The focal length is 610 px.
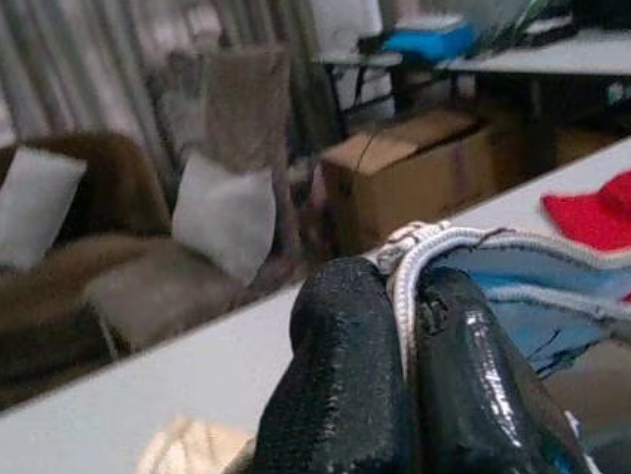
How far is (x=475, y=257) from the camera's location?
0.101m

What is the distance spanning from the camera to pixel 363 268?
8.8cm

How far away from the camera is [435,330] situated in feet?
0.242

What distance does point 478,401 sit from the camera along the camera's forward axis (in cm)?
6.2

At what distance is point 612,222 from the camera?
0.612 m

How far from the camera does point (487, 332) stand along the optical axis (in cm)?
7.1

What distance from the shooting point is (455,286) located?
0.268 feet

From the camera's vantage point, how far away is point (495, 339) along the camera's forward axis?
0.230ft

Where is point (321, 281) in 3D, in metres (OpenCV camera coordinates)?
(0.001, 0.006, 0.086)

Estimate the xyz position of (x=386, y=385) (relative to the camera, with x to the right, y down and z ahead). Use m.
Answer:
(0.007, 0.016, 0.063)

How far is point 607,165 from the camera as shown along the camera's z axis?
2.455ft

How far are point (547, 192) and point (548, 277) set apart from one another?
66.3 cm

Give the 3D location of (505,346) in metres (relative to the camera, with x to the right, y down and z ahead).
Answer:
(0.022, 0.013, 0.070)
